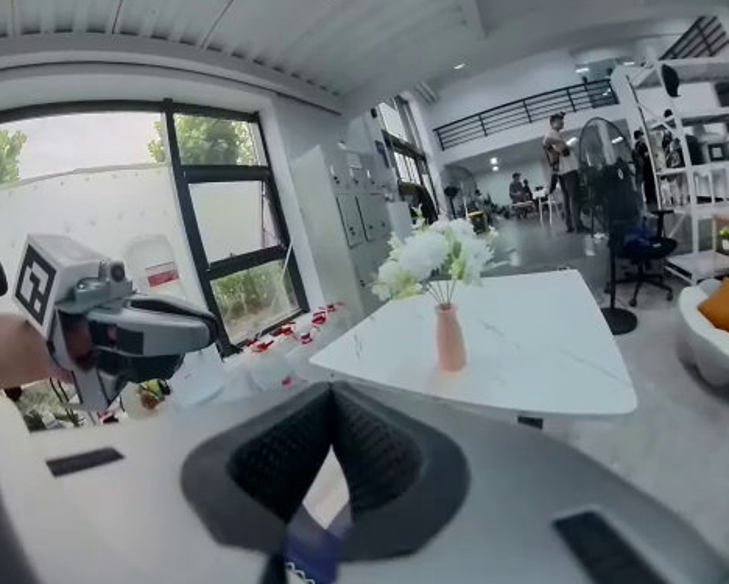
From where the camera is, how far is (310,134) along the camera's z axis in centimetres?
215.5

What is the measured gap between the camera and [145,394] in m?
0.941

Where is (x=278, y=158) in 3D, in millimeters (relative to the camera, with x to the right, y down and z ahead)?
(-816, -1294, 1936)

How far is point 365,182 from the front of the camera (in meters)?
2.125

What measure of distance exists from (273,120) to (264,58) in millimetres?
629

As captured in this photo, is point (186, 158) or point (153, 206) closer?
point (153, 206)

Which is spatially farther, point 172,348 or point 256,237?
point 256,237

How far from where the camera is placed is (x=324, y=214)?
1.857 meters

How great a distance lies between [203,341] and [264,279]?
213.9 centimetres

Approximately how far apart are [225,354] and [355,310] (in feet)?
3.742

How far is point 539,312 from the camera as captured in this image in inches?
22.48

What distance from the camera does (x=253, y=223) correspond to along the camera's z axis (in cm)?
198.7

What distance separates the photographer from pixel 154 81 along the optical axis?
880 millimetres

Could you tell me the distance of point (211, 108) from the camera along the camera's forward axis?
4.848 ft

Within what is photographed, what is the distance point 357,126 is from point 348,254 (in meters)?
2.331

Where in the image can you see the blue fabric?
[309, 552]

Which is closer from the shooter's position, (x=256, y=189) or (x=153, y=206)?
(x=153, y=206)

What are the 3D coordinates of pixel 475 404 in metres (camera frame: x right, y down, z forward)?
(0.188, 0.189, 0.369)
